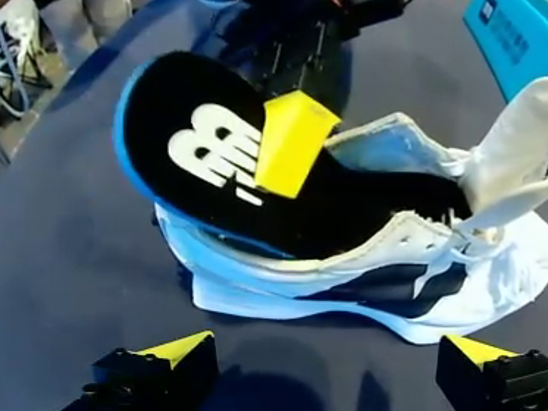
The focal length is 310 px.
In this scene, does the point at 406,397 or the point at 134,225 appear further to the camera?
the point at 134,225

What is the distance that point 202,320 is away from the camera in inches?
7.97

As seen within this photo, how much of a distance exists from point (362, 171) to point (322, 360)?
12.6 cm

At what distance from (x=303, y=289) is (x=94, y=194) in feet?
0.730

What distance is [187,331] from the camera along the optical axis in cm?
19.9

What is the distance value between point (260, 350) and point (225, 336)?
26mm

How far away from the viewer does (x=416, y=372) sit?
177 mm

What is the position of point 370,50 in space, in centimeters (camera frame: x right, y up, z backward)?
(12.4, 21.6, -37.3)

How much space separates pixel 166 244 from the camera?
0.761 feet

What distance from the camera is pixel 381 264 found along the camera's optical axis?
12.9 centimetres

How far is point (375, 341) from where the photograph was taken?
7.51 inches

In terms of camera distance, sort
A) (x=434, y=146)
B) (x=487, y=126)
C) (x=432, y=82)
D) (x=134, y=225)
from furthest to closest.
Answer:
(x=432, y=82) > (x=487, y=126) > (x=134, y=225) > (x=434, y=146)

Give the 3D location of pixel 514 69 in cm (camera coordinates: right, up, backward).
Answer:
(33.1, 20.7, -31.1)

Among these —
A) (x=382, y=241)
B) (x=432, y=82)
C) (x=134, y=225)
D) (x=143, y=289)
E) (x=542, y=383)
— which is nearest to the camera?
(x=542, y=383)

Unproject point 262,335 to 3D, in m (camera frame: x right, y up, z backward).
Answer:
(-0.010, -0.087, -0.196)

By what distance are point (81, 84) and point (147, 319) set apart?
0.347m

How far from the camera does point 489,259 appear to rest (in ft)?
0.474

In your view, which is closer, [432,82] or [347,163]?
[347,163]

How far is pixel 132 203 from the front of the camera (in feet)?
0.828

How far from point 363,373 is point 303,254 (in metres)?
0.113

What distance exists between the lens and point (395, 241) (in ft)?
0.388

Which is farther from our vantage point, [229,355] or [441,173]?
[229,355]

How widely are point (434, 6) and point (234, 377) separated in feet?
2.395
